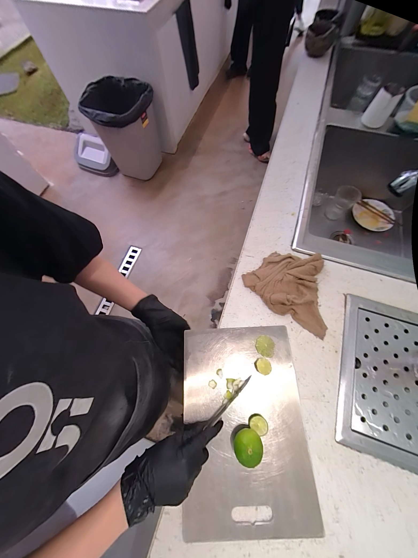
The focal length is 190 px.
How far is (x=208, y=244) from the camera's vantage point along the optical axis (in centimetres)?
140.5

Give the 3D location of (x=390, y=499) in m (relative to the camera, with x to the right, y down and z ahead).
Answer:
(0.304, 0.368, 0.324)

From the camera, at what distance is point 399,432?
356 mm

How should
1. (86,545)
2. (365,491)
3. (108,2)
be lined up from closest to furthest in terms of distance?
(86,545), (365,491), (108,2)

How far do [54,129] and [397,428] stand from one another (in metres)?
2.815

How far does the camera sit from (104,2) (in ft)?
4.033

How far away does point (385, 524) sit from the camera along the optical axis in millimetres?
314

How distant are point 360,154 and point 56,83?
2.576 m

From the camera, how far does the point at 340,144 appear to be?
0.744 m

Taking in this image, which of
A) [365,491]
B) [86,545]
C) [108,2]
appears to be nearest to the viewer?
[86,545]

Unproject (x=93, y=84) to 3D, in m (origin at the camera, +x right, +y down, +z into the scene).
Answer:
(-0.861, -1.450, 1.449)

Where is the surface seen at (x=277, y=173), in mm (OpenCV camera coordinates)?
(213, -326, 602)

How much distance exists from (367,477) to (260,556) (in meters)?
0.217

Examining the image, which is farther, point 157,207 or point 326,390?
point 157,207

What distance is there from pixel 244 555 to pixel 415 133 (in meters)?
1.160

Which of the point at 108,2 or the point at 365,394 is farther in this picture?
the point at 108,2

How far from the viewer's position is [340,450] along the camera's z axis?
35.1cm

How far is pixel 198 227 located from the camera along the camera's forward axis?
1.476m

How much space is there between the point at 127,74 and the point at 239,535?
8.689 feet

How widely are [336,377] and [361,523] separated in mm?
213

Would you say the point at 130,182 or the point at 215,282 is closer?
the point at 215,282

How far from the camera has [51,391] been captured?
19.3 centimetres

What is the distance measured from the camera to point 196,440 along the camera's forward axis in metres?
0.315
